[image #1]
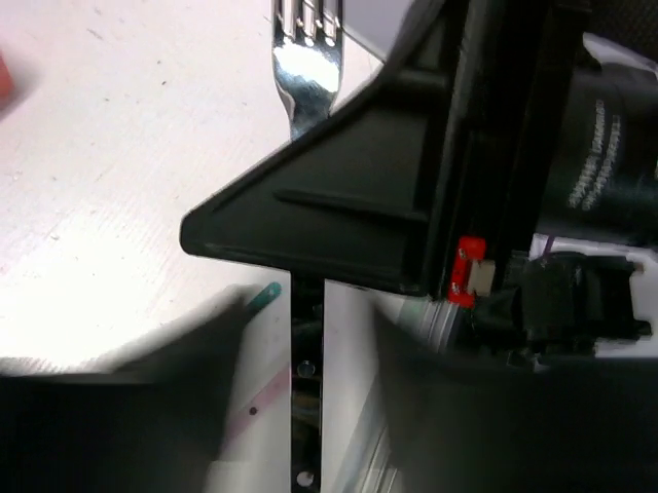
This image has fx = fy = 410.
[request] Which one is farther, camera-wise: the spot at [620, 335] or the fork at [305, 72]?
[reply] spot at [620, 335]
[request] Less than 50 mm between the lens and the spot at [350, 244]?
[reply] nope
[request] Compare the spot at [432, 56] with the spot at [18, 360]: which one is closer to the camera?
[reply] spot at [432, 56]
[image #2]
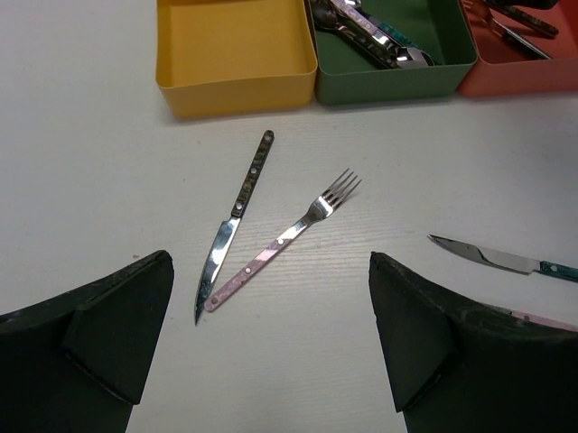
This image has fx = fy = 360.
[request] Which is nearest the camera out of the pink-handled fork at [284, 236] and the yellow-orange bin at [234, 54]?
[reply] pink-handled fork
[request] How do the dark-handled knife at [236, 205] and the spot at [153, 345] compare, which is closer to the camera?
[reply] spot at [153, 345]
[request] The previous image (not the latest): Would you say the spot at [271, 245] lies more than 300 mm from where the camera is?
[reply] nope
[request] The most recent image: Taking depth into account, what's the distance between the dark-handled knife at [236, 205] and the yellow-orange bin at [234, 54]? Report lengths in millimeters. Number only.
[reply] 219
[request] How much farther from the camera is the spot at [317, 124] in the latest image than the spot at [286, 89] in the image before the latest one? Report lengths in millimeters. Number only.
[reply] 303
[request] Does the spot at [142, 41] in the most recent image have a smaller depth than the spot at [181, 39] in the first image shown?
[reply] nope
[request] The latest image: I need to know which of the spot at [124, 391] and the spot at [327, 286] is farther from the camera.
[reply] spot at [327, 286]
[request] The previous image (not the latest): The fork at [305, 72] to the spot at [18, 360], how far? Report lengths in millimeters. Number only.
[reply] 276
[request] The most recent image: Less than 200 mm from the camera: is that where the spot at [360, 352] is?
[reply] nope
